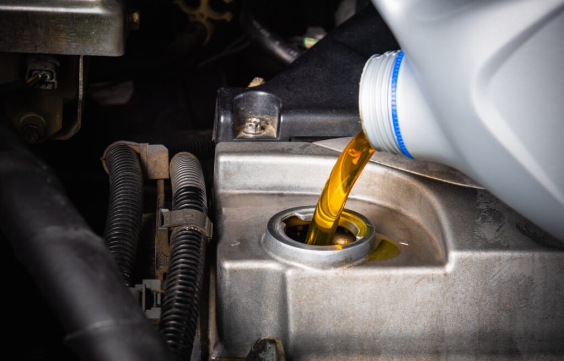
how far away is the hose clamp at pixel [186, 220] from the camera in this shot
43.5 centimetres.

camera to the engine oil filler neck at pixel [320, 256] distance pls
42.2 centimetres.

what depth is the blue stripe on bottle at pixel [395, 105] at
39.0 centimetres.

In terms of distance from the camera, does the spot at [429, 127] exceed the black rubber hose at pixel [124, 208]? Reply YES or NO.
NO.

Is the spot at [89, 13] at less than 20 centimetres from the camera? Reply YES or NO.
NO.

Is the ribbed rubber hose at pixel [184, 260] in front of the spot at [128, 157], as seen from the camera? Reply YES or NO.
YES.

